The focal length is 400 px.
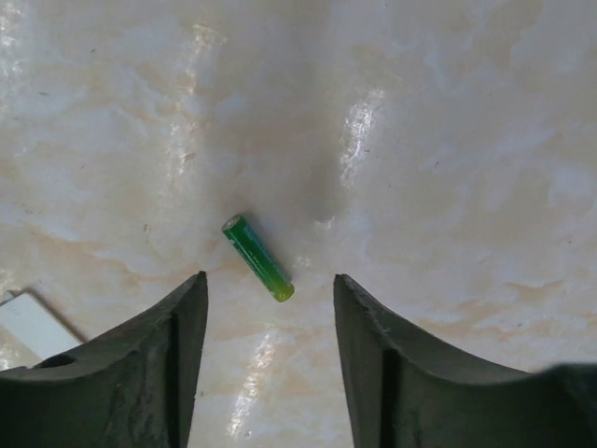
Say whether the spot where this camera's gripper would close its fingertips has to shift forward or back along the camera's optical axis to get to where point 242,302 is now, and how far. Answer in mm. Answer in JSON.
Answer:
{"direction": "forward", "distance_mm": 42}

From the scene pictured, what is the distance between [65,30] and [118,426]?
0.133 m

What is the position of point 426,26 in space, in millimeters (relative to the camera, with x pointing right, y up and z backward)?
(44, 69, -142)

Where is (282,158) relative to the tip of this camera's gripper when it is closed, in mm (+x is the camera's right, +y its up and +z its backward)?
(4, 47, -11)

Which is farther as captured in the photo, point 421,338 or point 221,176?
point 221,176

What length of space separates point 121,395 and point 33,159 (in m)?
0.130

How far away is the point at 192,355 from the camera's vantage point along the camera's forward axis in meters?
0.113

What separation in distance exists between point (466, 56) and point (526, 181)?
60mm

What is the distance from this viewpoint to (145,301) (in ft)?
0.613

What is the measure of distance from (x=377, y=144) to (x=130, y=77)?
3.76 inches

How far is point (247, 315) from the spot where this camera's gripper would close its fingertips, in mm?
52

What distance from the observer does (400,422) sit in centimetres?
6.8

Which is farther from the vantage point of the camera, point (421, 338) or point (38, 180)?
point (38, 180)

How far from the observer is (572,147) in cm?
16.6

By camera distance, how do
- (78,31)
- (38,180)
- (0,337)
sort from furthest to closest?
(0,337) > (38,180) > (78,31)

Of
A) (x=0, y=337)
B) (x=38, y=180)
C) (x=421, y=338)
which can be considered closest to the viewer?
(x=421, y=338)

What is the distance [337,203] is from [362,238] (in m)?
0.021

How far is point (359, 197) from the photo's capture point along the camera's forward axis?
17.0 centimetres

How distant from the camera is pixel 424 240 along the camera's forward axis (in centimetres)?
18.1

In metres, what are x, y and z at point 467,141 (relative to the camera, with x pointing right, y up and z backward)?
(0.067, 0.033, -0.162)

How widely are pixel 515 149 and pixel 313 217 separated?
0.085m

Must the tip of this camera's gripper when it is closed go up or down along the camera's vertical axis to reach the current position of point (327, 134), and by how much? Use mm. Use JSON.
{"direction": "up", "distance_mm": 56}

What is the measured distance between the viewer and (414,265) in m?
0.187

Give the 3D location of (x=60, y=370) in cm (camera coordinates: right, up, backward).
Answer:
(-3.9, -2.4, -6.3)

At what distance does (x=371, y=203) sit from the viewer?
0.171 m

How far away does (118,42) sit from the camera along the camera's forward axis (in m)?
0.137
